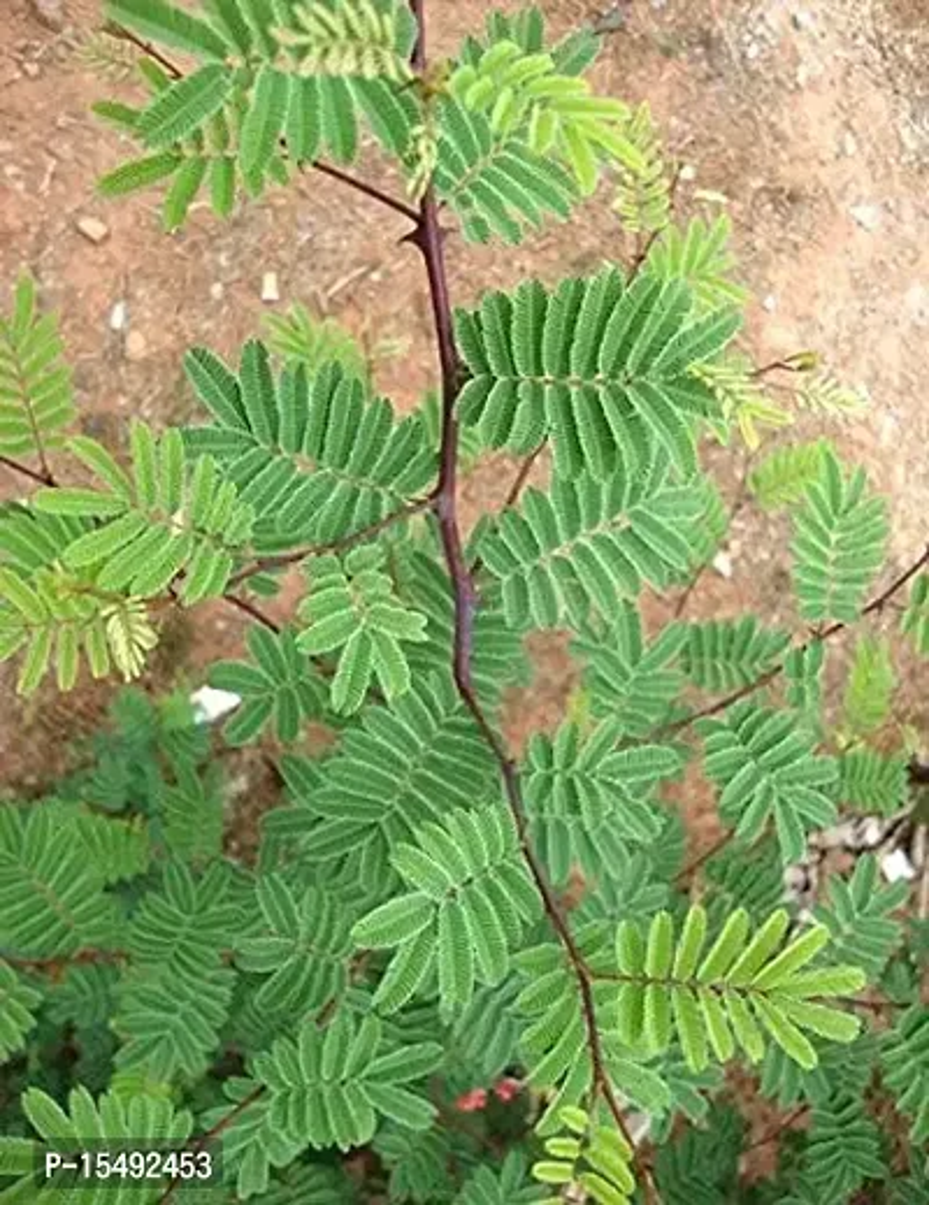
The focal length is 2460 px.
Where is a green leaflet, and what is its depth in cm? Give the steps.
Pixel: (591, 370)
Edge pixels: (470, 372), (725, 344)
Size in pixels = √((725 - 470)² + (372 - 344)²) = 257 px
Physical size ≈ 9.0 cm
Depth = focal length × physical size / size in pixels = 2460 × 9.0 / 257 = 86.1 cm
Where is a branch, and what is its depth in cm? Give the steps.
Pixel: (314, 163)
Edge pixels: (112, 29), (414, 221)
Size in pixels = √((414 - 112)² + (221 - 29)²) = 358 px
Physical size ≈ 11.9 cm
Depth = focal length × physical size / size in pixels = 2460 × 11.9 / 358 = 81.8 cm
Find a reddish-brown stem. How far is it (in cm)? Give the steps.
Pixel: (333, 544)
Edge pixels: (231, 581), (433, 502)
Size in pixels = √((433 - 231)² + (581 - 502)²) = 217 px
Physical size ≈ 7.8 cm
Depth = focal length × physical size / size in pixels = 2460 × 7.8 / 217 = 88.4 cm
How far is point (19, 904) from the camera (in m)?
1.105
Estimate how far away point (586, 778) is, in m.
1.021
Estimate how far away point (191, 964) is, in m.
1.100
